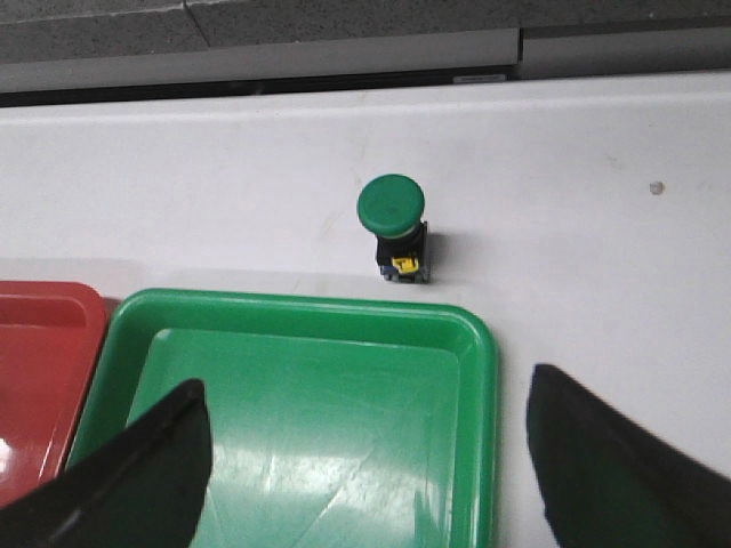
side offset from the jaws to the red tray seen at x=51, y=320: left by 0.227 m
the green button horizontal side vs hand: right
forward gap from the fingertips along the approach axis to the red tray: 0.266 m
the green button ahead of fingertips along the gripper's pointing direction: 0.204 m
